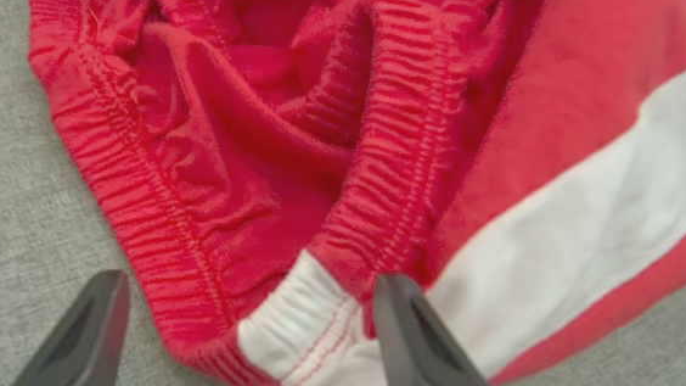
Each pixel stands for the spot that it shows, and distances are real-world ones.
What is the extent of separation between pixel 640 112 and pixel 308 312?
0.234 feet

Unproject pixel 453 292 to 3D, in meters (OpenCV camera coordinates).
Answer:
(0.018, 0.017, 0.103)

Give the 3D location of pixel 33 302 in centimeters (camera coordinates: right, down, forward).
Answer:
(-6.4, 2.2, 11.4)

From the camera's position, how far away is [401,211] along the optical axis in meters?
0.109

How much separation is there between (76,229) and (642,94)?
11.7cm

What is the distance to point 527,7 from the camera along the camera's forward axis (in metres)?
0.132

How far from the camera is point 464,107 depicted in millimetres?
119

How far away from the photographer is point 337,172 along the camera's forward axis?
0.441 ft

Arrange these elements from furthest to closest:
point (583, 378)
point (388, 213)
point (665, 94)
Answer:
point (583, 378) → point (665, 94) → point (388, 213)

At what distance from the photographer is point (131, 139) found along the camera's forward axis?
136 mm

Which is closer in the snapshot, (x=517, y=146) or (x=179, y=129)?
(x=517, y=146)

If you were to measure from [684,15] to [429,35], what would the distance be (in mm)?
51

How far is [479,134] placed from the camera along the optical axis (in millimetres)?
119

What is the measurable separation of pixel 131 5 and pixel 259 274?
0.077 m

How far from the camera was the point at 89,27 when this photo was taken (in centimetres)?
14.8

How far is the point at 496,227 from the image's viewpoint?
0.106 m

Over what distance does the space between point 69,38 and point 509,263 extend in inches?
4.48

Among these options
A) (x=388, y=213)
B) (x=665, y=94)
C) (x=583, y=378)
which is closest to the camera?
(x=388, y=213)

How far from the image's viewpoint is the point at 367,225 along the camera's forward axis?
107mm

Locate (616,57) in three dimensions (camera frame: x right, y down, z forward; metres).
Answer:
(0.047, -0.023, 0.116)

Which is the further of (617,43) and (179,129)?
(179,129)

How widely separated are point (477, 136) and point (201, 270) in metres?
0.062

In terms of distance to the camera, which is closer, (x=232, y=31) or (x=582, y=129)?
(x=582, y=129)
